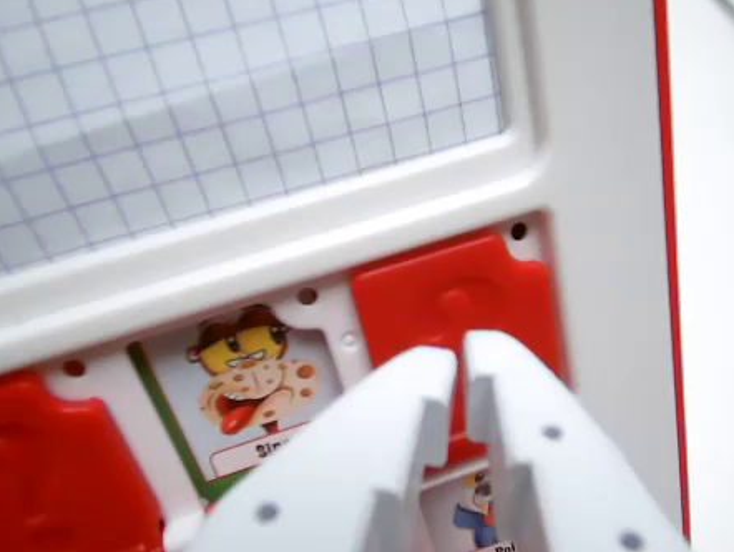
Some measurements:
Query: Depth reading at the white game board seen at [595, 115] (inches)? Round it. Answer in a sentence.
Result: I'd say 3 inches.
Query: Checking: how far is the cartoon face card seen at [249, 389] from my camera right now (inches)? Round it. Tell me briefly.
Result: Roughly 3 inches.
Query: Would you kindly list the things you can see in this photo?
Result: I can see a white board with red flaps, cards with cartoon characters, a panel with a grid of lines, and white gripper jaws.
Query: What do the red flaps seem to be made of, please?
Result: Shiny red plastic
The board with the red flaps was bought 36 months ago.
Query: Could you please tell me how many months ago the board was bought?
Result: 36 months ago
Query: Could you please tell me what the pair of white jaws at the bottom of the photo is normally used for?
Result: They are normally used for gripping and picking up objects.
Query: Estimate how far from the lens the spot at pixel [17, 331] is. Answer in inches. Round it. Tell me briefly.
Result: Depth: 3 inches.
